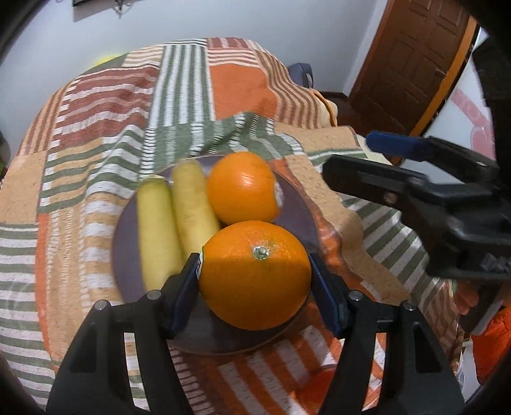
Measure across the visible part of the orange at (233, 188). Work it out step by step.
Actual size ≈ 5.6 cm
Edge pixels: (206, 190), (278, 185)
Apparent size = √((278 − 206)² + (190 − 185)²) = 72 px
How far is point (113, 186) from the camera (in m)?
0.169
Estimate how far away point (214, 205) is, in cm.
15.0
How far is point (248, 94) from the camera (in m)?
0.296
